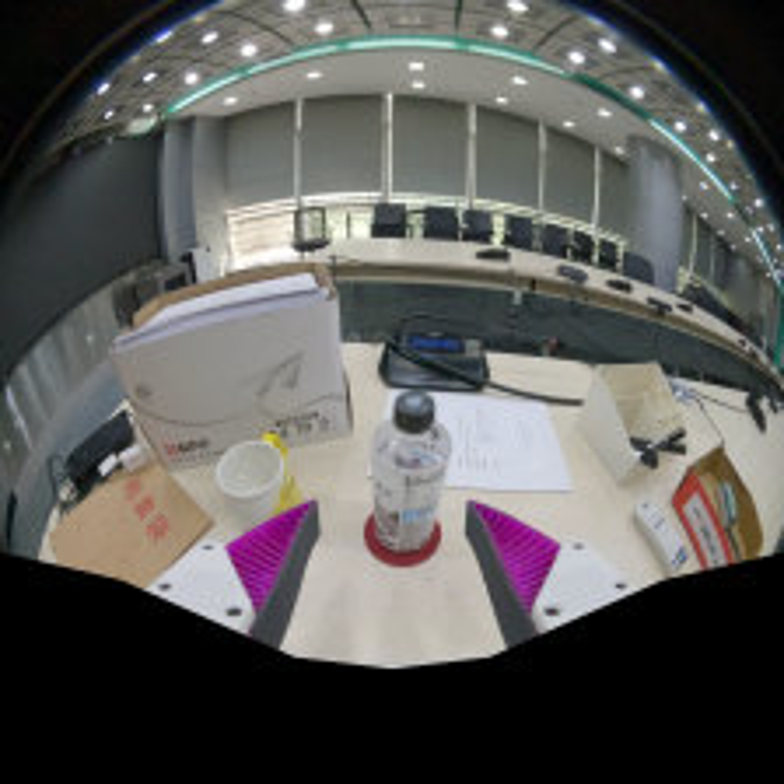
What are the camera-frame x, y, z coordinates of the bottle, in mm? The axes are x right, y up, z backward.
13, -47, -224

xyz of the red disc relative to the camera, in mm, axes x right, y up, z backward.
-8, -185, -301

